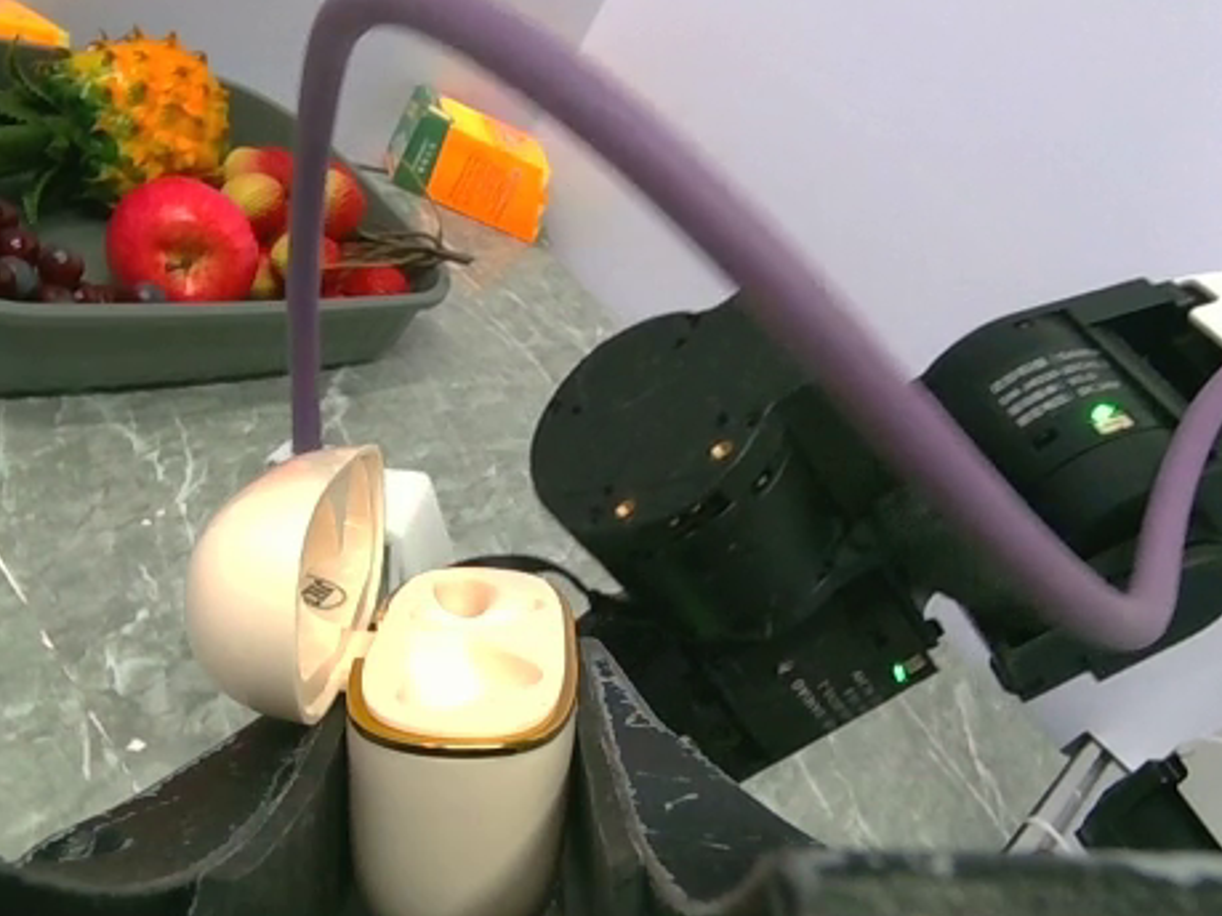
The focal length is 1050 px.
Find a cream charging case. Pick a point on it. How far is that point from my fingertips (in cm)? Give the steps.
Where the fingertips would meet: at (482, 655), depth ~ 14.9 cm
Cream charging case: at (453, 677), depth ~ 10.7 cm
Forward = object depth - fingertip depth = 10.7 - 14.9 = -4.2 cm
Right of the fingertips ~ -0.1 cm
Down from the fingertips ~ -0.3 cm
Straight-line distance = sqrt(forward**2 + right**2 + down**2) = sqrt((-4.2)**2 + (-0.1)**2 + (-0.3)**2) = 4.2 cm
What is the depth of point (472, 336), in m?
0.76
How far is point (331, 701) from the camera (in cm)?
11.0
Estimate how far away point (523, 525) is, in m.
0.61
